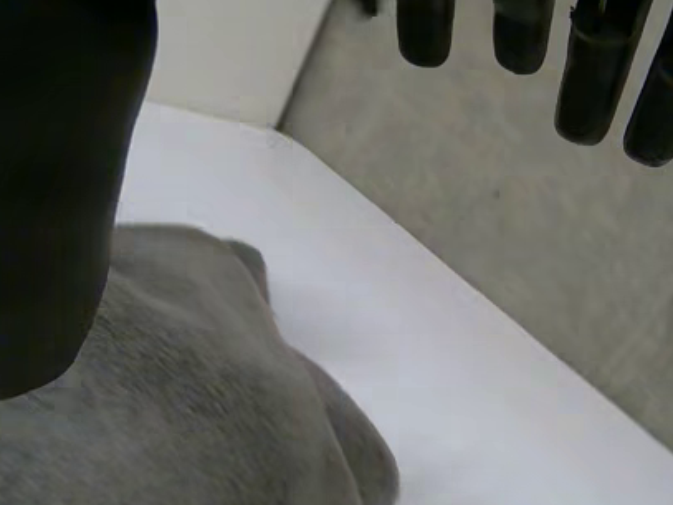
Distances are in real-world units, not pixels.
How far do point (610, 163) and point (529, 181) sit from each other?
0.089m

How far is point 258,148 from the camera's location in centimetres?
83.7

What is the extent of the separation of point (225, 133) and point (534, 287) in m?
0.419

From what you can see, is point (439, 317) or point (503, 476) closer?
point (503, 476)

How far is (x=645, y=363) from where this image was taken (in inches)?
23.61

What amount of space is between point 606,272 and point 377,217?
282mm

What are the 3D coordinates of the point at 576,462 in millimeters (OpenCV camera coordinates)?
(191, 167, 493)

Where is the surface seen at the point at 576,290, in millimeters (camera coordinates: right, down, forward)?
(247, 39, 652)

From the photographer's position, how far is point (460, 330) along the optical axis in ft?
2.038

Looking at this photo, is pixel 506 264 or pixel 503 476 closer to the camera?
pixel 503 476

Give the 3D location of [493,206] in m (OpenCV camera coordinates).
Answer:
(0.176, -0.051, 0.723)

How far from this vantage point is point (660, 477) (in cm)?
52.6

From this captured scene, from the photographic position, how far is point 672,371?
582 millimetres

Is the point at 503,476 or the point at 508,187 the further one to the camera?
the point at 508,187

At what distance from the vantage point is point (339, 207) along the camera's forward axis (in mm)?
776

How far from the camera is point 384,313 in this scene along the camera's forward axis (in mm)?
587

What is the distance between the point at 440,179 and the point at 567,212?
0.549 feet

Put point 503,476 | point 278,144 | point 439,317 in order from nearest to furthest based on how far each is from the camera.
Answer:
point 503,476, point 439,317, point 278,144

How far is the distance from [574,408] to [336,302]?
241 millimetres

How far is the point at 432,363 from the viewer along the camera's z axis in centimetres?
54.2

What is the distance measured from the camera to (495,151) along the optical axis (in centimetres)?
72.5

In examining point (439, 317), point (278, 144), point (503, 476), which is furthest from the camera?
point (278, 144)

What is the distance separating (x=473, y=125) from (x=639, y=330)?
29.4cm
